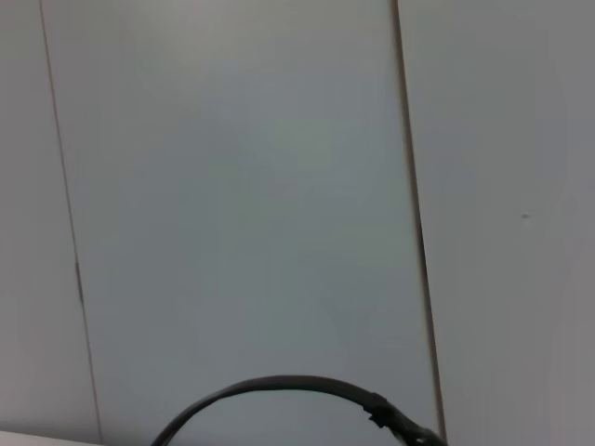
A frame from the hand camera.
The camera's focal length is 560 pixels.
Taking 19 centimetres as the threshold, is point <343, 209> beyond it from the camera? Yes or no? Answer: yes
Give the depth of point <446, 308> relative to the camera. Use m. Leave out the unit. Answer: 0.426
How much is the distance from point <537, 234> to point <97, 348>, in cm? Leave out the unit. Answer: 48.0
